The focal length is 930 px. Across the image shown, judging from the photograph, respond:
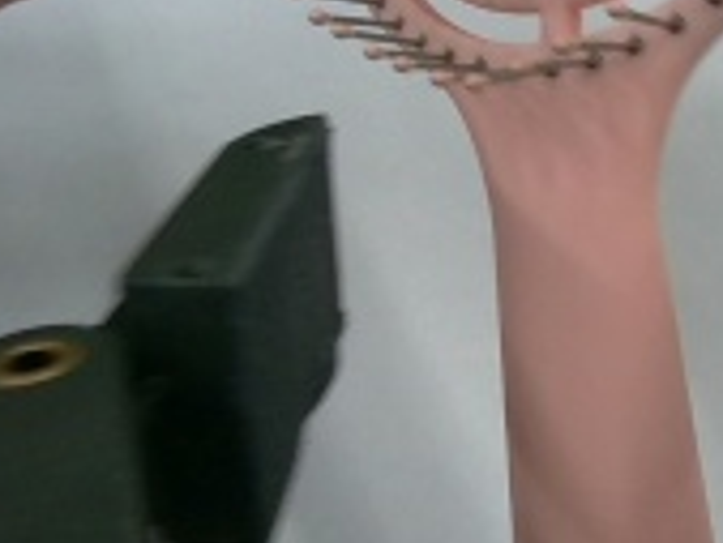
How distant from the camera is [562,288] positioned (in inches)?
3.67

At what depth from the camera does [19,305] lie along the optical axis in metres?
0.237

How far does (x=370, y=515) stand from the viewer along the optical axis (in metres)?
0.188

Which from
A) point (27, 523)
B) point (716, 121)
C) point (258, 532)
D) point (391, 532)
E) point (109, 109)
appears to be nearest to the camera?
point (27, 523)

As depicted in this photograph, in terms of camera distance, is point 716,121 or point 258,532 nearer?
point 258,532

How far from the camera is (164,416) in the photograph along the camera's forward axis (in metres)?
0.081

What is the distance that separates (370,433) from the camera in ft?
0.660

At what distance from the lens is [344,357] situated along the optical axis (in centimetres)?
21.7

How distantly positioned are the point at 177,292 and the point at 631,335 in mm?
44

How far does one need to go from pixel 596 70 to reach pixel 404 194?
0.163 meters

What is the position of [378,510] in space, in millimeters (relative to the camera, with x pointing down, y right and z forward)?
(47, 4, 188)

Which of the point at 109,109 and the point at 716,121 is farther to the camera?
the point at 109,109

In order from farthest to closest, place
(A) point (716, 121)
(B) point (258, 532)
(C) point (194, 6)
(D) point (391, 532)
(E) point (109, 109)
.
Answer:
1. (C) point (194, 6)
2. (E) point (109, 109)
3. (A) point (716, 121)
4. (D) point (391, 532)
5. (B) point (258, 532)

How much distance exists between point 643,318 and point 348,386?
0.125 metres

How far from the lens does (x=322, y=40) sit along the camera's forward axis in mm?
315

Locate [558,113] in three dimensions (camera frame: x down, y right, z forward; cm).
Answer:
(-1.6, 2.0, 9.4)

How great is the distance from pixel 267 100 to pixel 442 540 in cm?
15.7

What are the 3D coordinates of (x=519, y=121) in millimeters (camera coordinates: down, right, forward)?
(-16, 17, 95)

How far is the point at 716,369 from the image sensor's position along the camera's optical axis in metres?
0.204

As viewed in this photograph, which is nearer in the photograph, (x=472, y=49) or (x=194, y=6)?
(x=472, y=49)

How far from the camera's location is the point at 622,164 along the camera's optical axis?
0.302 ft

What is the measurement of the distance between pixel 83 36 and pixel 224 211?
0.857 feet
